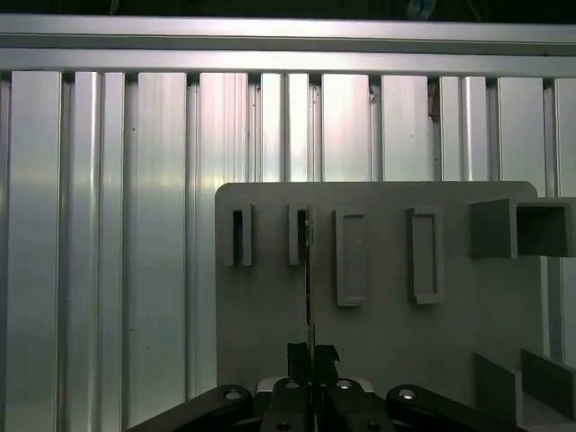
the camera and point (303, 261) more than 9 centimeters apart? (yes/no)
yes
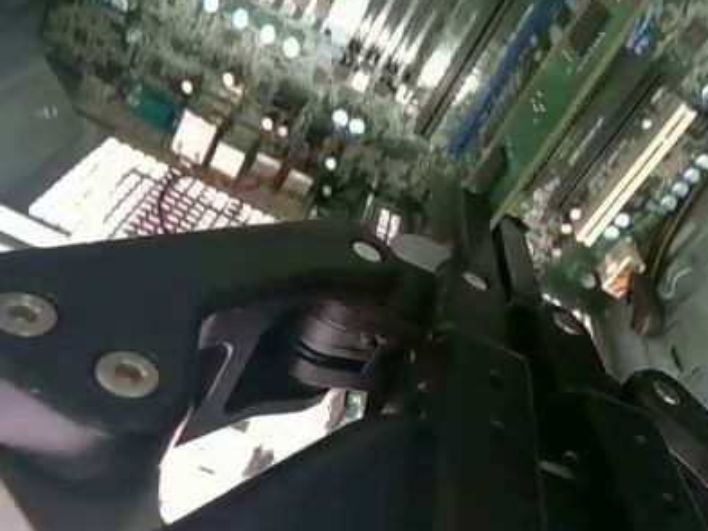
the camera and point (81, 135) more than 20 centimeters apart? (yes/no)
yes
